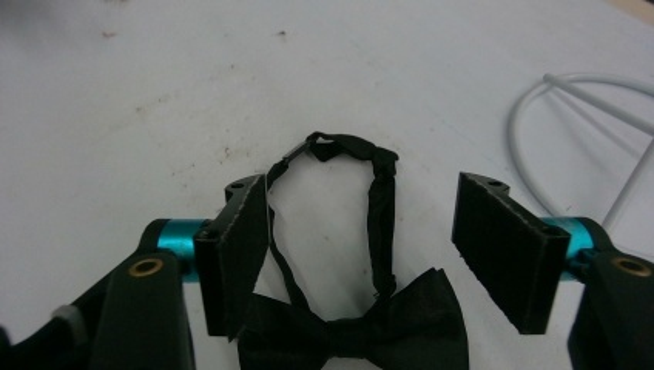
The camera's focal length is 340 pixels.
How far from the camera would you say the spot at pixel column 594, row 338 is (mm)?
~60 mm.

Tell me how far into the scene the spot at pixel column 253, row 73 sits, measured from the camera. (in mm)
~240 mm.

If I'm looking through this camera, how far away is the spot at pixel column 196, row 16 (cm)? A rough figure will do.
~27 cm.

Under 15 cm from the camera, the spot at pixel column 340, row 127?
No.

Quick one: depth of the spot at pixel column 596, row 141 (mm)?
~208 mm.

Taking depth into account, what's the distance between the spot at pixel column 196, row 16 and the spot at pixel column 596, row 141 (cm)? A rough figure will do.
~30 cm.

